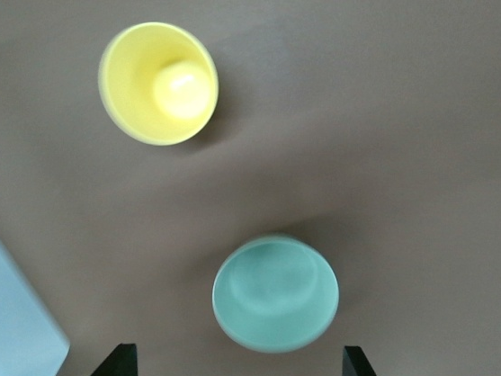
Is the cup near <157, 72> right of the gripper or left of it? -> left
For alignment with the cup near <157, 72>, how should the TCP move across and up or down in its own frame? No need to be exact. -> left by 77 millimeters and up by 172 millimeters
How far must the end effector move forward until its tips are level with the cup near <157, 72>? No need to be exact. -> 136 millimeters
